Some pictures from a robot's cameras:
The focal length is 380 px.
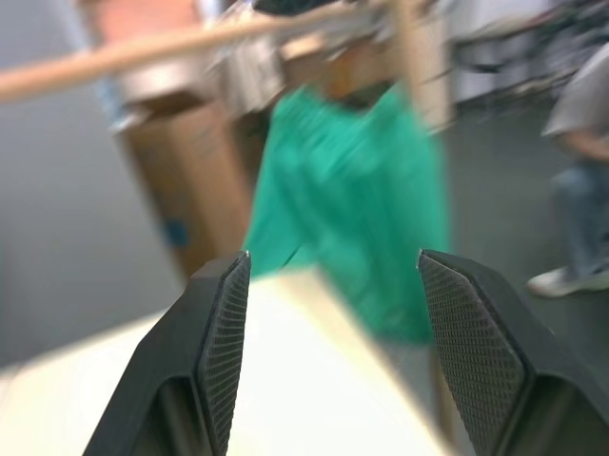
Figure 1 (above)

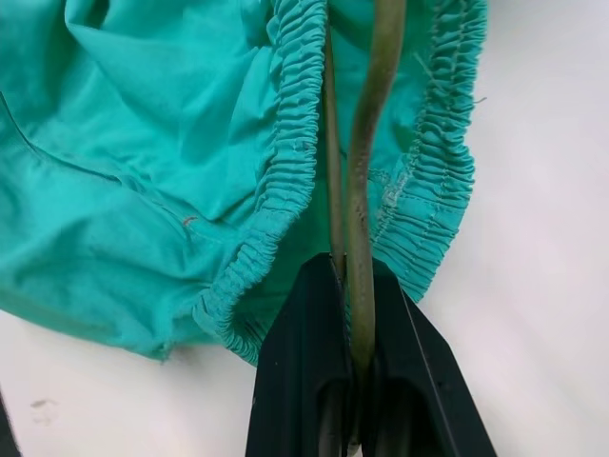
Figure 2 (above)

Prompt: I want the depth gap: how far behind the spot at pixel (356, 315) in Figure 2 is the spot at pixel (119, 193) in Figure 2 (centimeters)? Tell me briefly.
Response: By about 5.5 cm.

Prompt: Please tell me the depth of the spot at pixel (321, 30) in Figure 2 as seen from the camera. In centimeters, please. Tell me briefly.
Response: I'd estimate 8.3 cm.

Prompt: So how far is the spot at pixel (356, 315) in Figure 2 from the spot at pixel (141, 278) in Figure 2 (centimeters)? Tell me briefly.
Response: Approximately 7.5 cm.

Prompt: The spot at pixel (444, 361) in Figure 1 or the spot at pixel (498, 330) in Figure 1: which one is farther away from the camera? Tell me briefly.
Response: Farther: the spot at pixel (444, 361) in Figure 1

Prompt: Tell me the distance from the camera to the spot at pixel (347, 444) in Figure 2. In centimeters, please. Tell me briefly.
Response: Roughly 6.3 cm.

